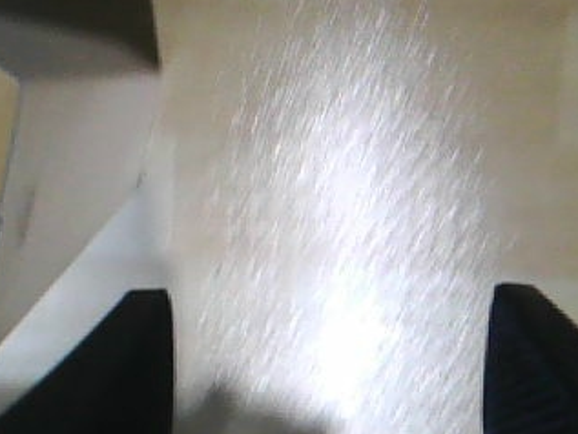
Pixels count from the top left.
Prompt: Which of the two, pixel (522, 75) or pixel (520, 385), is further from the camera?
Response: pixel (522, 75)

Prompt: What's the distance from my viewpoint to pixel (68, 413)?
Response: 3.5 inches

Prompt: Estimate the true distance between pixel (562, 206) and pixel (522, 75).
Response: 4.7 inches

Prompt: how far away is pixel (546, 268) from pixel (336, 199)
Response: 7.7 inches

